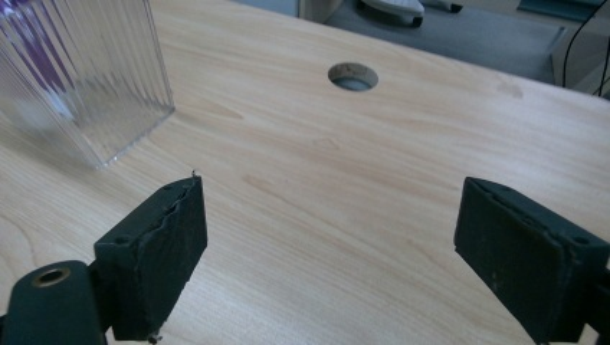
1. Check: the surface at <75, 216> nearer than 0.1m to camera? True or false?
false
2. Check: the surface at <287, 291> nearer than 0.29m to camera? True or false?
true
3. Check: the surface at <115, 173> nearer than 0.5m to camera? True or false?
true
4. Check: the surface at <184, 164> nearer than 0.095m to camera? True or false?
false
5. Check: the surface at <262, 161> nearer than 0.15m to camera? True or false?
false
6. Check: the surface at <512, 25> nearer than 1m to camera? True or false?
false
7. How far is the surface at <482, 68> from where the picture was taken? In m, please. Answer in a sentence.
The depth at the surface at <482, 68> is 0.331m.
